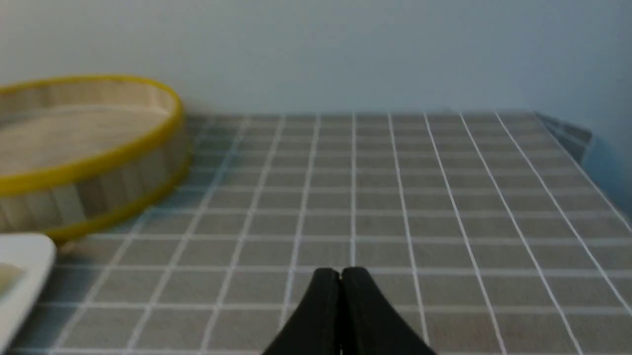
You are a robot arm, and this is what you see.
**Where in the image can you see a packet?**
no packet visible

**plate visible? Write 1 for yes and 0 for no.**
1

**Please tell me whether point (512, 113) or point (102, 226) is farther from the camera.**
point (512, 113)

